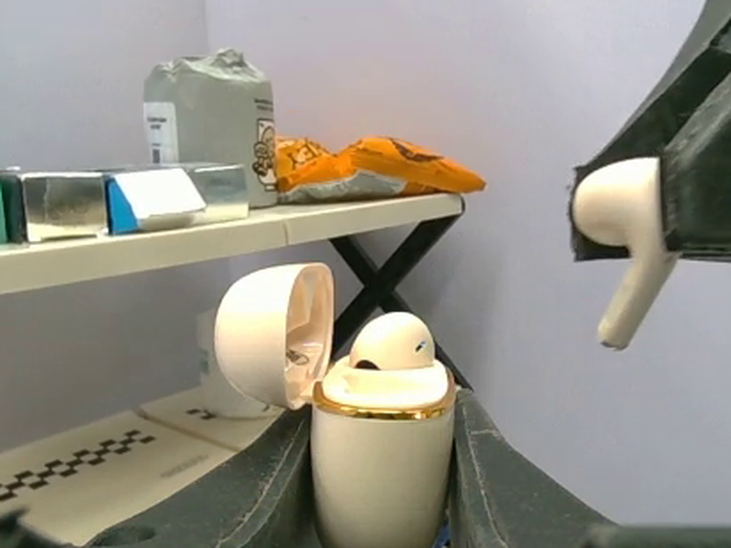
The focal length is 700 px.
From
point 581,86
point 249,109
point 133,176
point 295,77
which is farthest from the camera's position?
point 295,77

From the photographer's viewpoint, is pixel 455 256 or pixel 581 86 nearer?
pixel 581 86

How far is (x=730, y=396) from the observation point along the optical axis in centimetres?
65.7

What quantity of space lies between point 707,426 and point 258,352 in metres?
0.687

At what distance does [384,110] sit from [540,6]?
0.198 m

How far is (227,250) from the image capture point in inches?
18.92

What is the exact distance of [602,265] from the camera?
2.292ft

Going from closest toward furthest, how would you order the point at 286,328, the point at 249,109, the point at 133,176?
the point at 286,328, the point at 133,176, the point at 249,109

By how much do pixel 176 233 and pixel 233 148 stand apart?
0.180 m

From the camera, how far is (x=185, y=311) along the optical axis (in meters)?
0.824

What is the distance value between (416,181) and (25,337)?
0.388m

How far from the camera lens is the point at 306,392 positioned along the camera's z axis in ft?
0.383

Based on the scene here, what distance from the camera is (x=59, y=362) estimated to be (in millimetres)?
689

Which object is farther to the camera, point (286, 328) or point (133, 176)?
point (133, 176)

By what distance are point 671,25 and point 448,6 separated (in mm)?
224

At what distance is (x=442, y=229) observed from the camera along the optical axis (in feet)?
2.332

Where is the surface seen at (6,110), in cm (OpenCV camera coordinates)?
(-31.4, -14.2, 64.0)

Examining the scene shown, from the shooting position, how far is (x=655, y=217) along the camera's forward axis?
10.1 cm

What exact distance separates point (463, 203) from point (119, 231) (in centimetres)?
35.3

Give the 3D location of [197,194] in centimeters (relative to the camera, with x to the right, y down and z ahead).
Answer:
(-11.4, -5.4, 49.0)

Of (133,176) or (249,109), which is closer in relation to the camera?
(133,176)

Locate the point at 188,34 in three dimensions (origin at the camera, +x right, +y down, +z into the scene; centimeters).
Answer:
(-19.5, -26.5, 80.6)

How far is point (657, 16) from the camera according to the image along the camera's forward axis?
63.5cm
